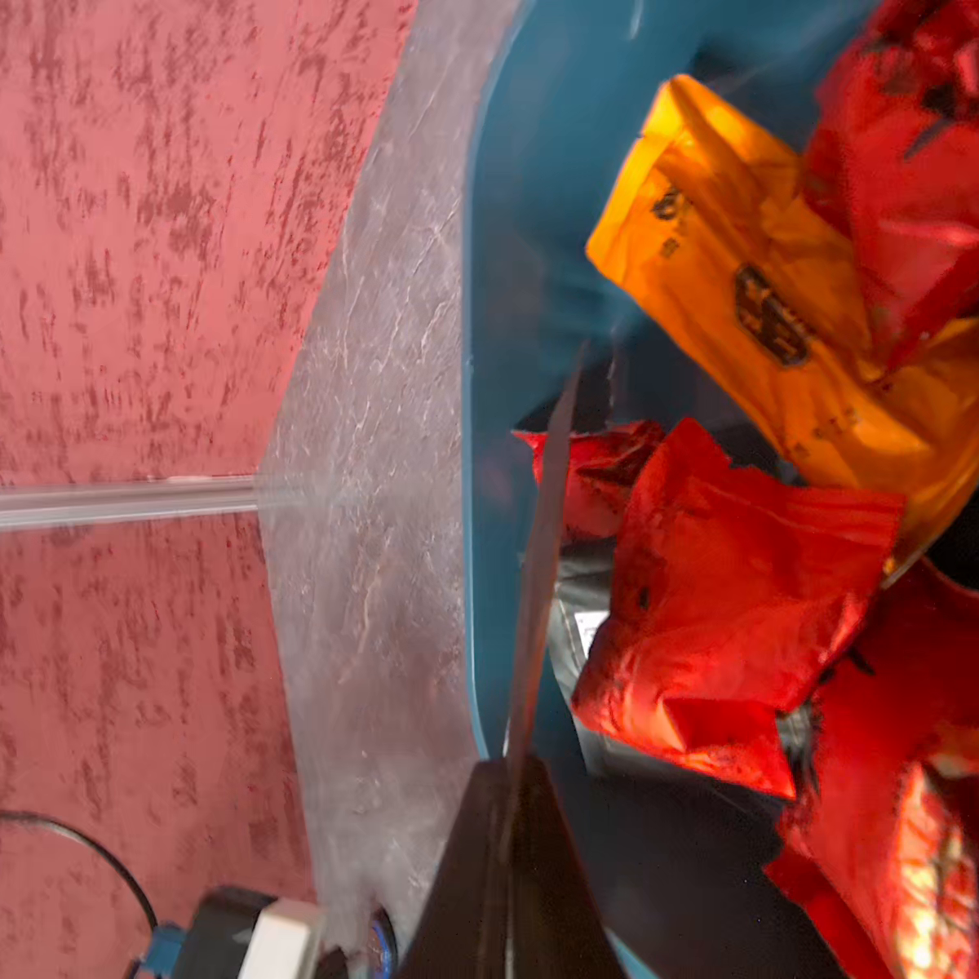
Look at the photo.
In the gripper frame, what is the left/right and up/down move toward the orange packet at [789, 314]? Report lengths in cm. Right 6.9 cm, up 6.1 cm.
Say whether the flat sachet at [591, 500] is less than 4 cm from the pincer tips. No.
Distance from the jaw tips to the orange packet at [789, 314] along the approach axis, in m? Approx. 0.074 m.
